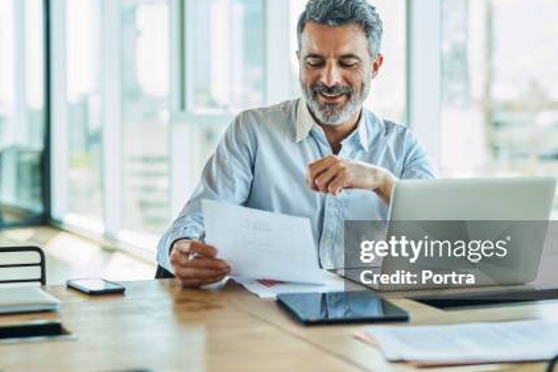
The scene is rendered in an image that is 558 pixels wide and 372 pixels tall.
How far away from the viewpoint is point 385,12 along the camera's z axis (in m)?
4.74

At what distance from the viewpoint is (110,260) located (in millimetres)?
7735

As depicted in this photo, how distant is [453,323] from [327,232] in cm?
89

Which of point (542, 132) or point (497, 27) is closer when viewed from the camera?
point (497, 27)

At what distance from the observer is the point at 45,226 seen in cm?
1014

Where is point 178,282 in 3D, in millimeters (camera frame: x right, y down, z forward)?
(-236, 228, 2334)

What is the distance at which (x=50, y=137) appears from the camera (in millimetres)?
10187

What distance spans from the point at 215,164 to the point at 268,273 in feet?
1.87

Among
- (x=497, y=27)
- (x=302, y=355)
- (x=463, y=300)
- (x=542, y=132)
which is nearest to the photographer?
(x=302, y=355)

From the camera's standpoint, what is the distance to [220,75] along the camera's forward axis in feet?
22.4

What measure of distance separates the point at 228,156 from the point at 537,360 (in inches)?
52.4

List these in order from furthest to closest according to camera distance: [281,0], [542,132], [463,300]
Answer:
1. [542,132]
2. [281,0]
3. [463,300]

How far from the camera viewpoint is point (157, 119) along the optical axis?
793 cm

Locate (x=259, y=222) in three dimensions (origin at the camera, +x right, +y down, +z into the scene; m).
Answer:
(-0.04, 0.08, 2.13)

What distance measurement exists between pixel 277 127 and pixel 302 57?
0.72ft

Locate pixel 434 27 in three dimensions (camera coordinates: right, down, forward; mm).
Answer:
(683, -697, 4346)

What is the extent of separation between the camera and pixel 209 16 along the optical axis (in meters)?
7.02

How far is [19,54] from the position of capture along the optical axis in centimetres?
1006

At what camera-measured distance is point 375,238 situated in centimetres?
276

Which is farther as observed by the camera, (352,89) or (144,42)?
(144,42)

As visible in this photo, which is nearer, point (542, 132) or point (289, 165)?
point (289, 165)

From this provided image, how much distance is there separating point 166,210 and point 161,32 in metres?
1.39

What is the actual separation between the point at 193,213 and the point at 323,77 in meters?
0.52
